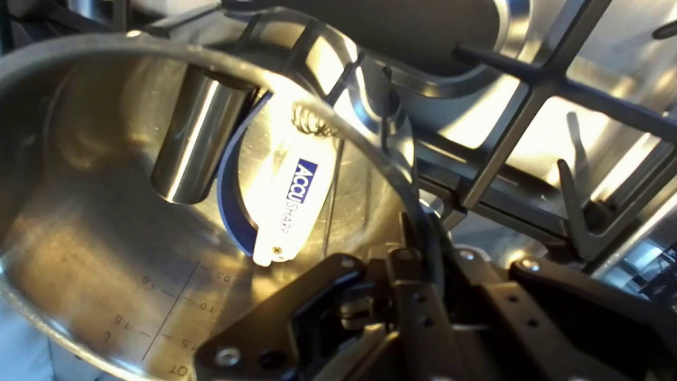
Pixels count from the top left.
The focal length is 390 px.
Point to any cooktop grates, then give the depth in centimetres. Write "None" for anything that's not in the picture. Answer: column 545, row 79, 24 centimetres
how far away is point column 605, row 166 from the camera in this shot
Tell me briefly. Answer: Around 31 centimetres.
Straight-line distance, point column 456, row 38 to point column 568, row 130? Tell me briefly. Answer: About 12 centimetres apart.
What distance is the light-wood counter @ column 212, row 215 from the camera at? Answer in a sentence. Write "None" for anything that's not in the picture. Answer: None
